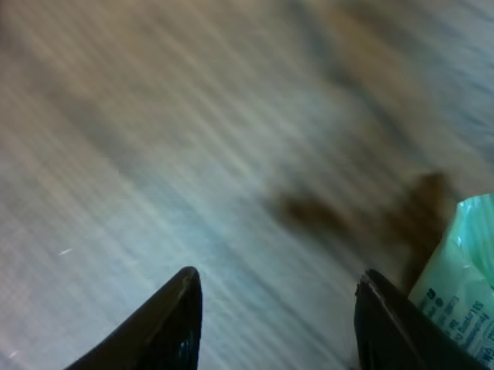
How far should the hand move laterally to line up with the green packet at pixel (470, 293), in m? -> right: 0.046
